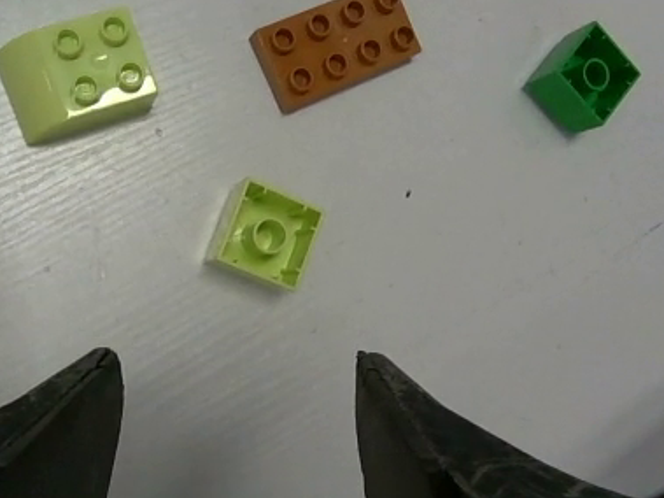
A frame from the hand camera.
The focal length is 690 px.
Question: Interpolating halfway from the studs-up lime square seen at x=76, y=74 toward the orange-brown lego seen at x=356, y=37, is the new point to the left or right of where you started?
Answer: Right.

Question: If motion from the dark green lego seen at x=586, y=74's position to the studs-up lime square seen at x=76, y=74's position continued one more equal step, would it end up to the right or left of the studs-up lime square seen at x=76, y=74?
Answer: Left.

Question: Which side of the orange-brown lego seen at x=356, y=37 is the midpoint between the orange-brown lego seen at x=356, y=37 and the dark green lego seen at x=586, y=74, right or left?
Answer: Right.

